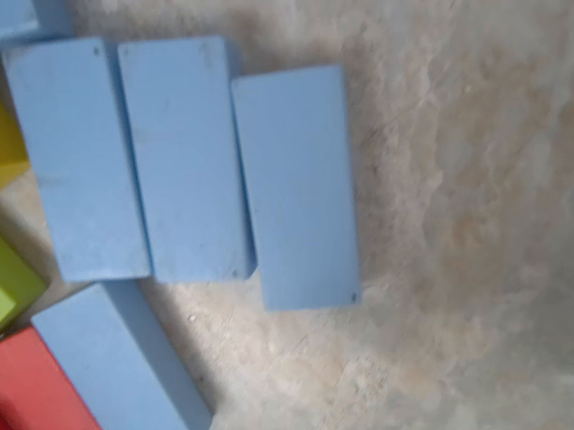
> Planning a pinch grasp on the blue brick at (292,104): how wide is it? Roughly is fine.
30 mm.
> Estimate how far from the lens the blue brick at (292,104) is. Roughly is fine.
108 mm.
